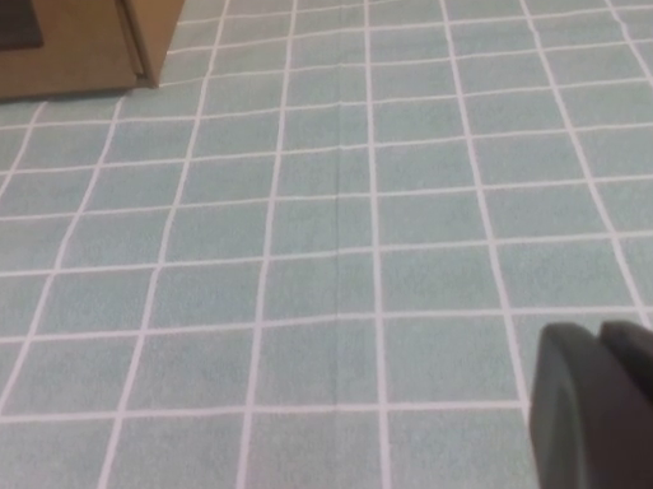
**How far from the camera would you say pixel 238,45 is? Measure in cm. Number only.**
49.1

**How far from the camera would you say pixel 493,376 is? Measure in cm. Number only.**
27.9

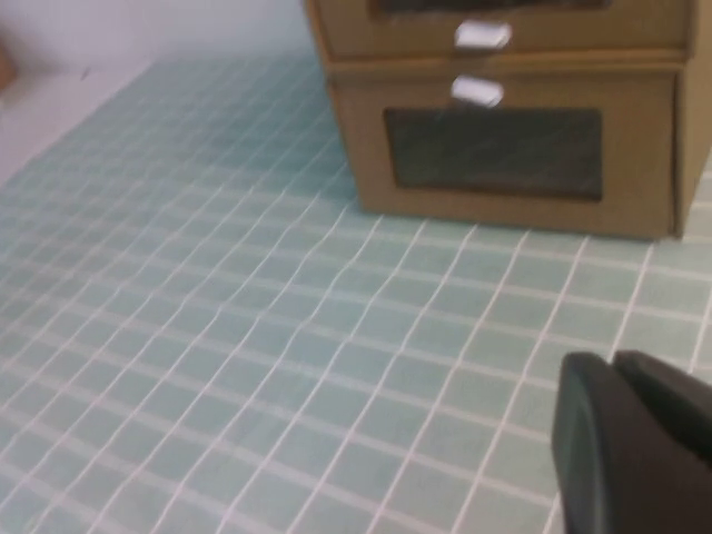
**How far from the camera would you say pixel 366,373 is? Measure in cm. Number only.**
49.9

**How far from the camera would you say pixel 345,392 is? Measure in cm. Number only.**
49.2

